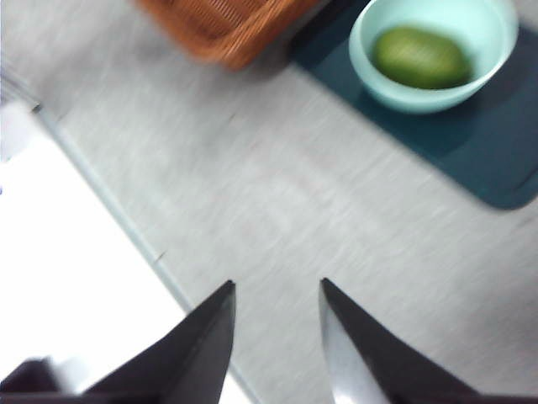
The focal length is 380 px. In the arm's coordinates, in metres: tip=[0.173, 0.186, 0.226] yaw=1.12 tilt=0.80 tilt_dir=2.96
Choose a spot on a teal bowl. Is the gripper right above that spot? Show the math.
Teal bowl: pixel (482, 25)
Spot straight below the gripper: (341, 330)
Offset right in the picture ≈ 0.135 m
Offset up in the picture ≈ 0.237 m
Picture right, in the arm's axes = (cos(yaw), sin(yaw)) = (cos(1.12), sin(1.12)) = (0.436, 0.900)
Picture up, in the arm's axes = (-sin(yaw), cos(yaw)) = (-0.900, 0.436)
Move = offset right * picture right + offset up * picture up = 0.135 * (0.436, 0.900) + 0.237 * (-0.900, 0.436) = (-0.154, 0.225) m
Target = tip + move = (0.173, 0.186) + (-0.154, 0.225) = (0.019, 0.411) m
Length of the move = sqrt((-0.154)^2 + 0.225^2) = 0.273 m
Lined up (within 0.02 m)? 0.273 >= 0.02, so no
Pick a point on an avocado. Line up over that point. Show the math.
Avocado: pixel (419, 58)
Spot straight below the gripper: (341, 330)
Offset right in the picture ≈ 0.080 m
Offset up in the picture ≈ 0.203 m
Picture right, in the arm's axes = (cos(yaw), sin(yaw)) = (cos(1.12), sin(1.12)) = (0.436, 0.900)
Picture up, in the arm's axes = (-sin(yaw), cos(yaw)) = (-0.900, 0.436)
Move = offset right * picture right + offset up * picture up = 0.080 * (0.436, 0.900) + 0.203 * (-0.900, 0.436) = (-0.148, 0.161) m
Target = tip + move = (0.173, 0.186) + (-0.148, 0.161) = (0.025, 0.347) m
Length of the move = sqrt((-0.148)^2 + 0.161^2) = 0.219 m
Lined up already (within 0.02 m)? 0.219 >= 0.02, so no
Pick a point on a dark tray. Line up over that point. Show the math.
Dark tray: pixel (481, 142)
Spot straight below the gripper: (341, 330)
Offset right in the picture ≈ 0.127 m
Offset up in the picture ≈ 0.149 m
Picture right, in the arm's axes = (cos(yaw), sin(yaw)) = (cos(1.12), sin(1.12)) = (0.436, 0.900)
Picture up, in the arm's axes = (-sin(yaw), cos(yaw)) = (-0.900, 0.436)
Move = offset right * picture right + offset up * picture up = 0.127 * (0.436, 0.900) + 0.149 * (-0.900, 0.436) = (-0.079, 0.179) m
Target = tip + move = (0.173, 0.186) + (-0.079, 0.179) = (0.094, 0.365) m
Length of the move = sqrt((-0.079)^2 + 0.179^2) = 0.196 m
Lined up already (within 0.02 m)? 0.196 >= 0.02, so no
